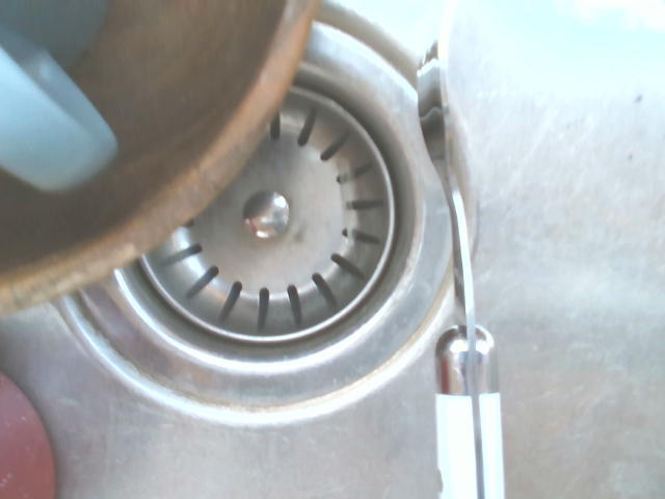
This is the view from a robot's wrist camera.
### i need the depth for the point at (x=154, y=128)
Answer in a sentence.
The camera depth at the point at (x=154, y=128) is 15.5 centimetres.

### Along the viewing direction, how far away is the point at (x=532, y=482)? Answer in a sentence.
Looking through the camera, the point at (x=532, y=482) is about 18.5 centimetres away.

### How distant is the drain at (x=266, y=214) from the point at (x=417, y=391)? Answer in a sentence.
A string stretched from the point at (x=417, y=391) to the drain at (x=266, y=214) would measure 7.1 centimetres.

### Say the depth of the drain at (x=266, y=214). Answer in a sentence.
The distance between the lens and the drain at (x=266, y=214) is 19.9 centimetres.

